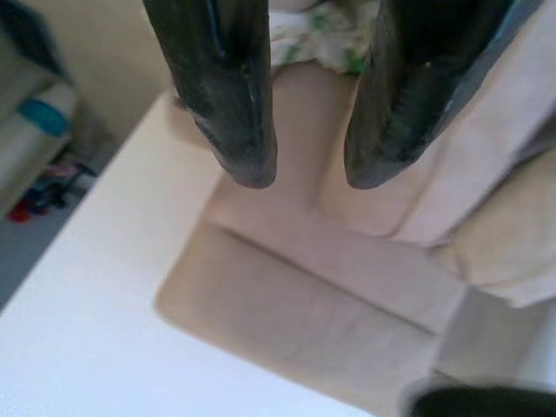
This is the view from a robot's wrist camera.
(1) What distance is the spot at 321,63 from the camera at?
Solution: It's about 67.3cm away.
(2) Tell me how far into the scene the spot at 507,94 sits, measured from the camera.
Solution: The camera is 46.2cm from the spot at 507,94.
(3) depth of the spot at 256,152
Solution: It's 7.6cm away.
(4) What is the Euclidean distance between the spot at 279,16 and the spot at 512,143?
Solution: I'd say 39.6cm.
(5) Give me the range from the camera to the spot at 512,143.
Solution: Somewhere near 52.2cm.
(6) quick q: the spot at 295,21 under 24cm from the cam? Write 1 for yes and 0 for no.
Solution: 0
